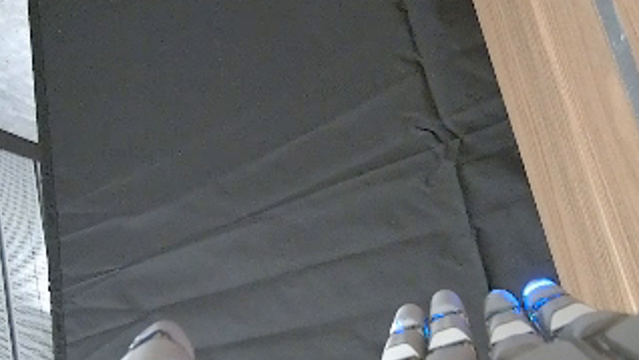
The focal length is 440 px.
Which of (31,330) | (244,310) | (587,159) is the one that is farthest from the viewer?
(31,330)

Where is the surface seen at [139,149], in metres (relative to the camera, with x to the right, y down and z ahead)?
(-0.341, -0.046, 0.865)

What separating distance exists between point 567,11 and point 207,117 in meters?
0.62

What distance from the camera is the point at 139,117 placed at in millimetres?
884

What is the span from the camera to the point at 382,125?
686 millimetres

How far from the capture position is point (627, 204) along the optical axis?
0.29m

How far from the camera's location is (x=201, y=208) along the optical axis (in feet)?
2.57

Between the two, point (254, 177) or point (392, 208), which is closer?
point (392, 208)

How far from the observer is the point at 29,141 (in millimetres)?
1892

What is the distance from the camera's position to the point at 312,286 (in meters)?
0.69

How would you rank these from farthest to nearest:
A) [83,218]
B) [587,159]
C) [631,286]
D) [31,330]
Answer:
[31,330] → [83,218] → [587,159] → [631,286]

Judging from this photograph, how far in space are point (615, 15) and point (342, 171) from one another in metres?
0.46

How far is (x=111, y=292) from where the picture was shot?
0.80 metres

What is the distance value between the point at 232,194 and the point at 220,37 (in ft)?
0.88

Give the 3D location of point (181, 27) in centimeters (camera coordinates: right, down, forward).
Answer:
(-25.8, -25.4, 89.2)

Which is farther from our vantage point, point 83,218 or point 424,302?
point 83,218

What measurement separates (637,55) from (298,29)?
59.1 centimetres

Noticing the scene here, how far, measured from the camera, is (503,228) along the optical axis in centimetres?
59.4

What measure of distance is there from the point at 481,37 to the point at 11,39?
1.39 meters

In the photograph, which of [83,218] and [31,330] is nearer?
[83,218]

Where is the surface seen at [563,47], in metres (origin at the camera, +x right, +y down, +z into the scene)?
(0.178, -0.086, 0.344)

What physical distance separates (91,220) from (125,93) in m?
0.24

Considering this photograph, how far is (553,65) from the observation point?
36.7 centimetres
